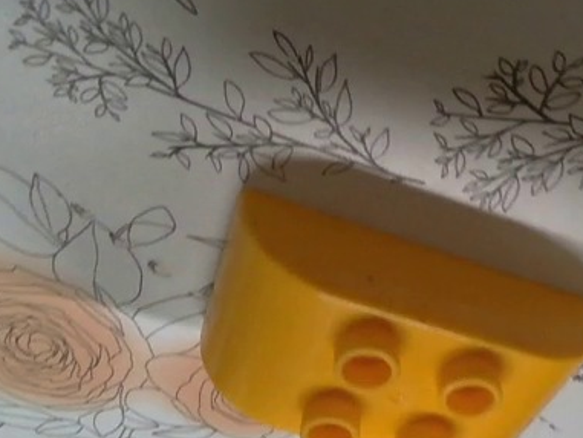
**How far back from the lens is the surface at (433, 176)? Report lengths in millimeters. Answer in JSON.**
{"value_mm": 89}

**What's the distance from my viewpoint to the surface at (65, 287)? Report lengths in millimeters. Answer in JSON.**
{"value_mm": 111}

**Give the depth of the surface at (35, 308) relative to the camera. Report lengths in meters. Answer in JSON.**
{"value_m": 0.115}

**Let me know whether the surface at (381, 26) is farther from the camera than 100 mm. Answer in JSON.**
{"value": false}

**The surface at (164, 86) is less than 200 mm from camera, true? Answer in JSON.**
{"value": true}

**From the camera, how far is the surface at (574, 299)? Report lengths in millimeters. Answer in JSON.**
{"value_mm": 96}

